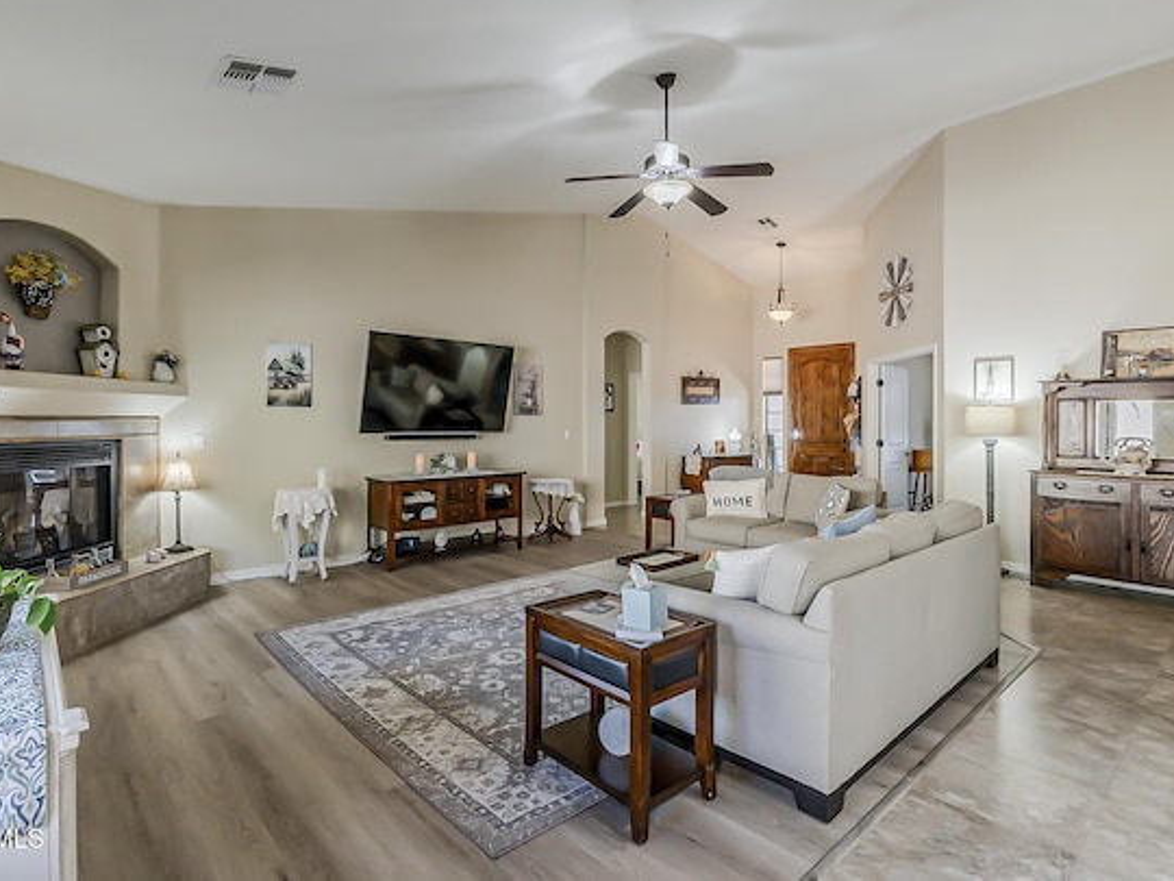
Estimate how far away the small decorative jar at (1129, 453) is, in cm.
509.8
